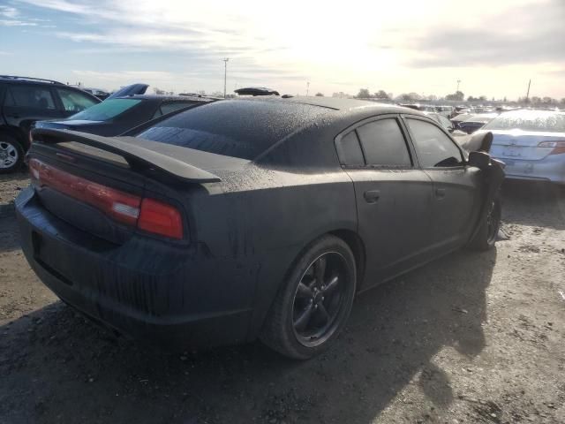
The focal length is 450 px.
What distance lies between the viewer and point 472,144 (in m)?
4.77

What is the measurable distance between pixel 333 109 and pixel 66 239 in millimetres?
1823

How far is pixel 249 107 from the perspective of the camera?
3195 millimetres

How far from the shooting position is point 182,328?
79.4 inches

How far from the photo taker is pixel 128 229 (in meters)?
2.08

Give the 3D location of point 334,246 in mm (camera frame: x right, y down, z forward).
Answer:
(303, 200, 2627)

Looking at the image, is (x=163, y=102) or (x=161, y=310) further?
(x=163, y=102)

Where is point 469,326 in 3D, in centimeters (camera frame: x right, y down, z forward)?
(136, 83, 326)

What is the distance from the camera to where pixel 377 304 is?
3.52 m

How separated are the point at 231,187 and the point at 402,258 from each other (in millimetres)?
1692

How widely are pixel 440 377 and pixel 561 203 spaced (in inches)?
239

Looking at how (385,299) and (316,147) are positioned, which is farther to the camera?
(385,299)

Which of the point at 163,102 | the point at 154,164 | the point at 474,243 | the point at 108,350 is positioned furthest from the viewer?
the point at 163,102

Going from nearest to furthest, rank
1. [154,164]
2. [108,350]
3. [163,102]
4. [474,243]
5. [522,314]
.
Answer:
[154,164] → [108,350] → [522,314] → [474,243] → [163,102]

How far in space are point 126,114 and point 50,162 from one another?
12.0ft

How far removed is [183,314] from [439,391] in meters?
1.51

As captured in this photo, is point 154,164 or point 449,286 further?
point 449,286

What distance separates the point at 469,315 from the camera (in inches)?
135

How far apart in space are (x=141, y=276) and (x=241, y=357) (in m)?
1.04

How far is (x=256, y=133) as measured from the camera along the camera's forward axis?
106 inches

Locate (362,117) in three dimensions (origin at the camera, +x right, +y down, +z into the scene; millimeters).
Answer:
(543, -639, 3039)

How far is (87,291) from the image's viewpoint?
216 centimetres

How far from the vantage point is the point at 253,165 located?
2377 mm
